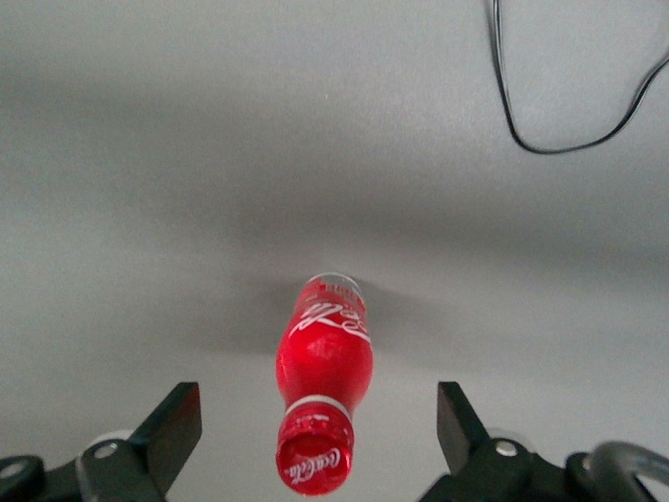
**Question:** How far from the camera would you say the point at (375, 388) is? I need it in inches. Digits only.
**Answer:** 12.9

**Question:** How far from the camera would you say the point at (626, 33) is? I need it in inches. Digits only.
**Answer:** 11.2

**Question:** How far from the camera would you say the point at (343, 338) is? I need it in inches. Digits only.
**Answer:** 7.8

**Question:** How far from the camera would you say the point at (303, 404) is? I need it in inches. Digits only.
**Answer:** 6.0

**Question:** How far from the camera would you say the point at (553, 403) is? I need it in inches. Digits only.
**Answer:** 12.9

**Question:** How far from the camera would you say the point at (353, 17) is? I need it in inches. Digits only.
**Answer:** 11.2

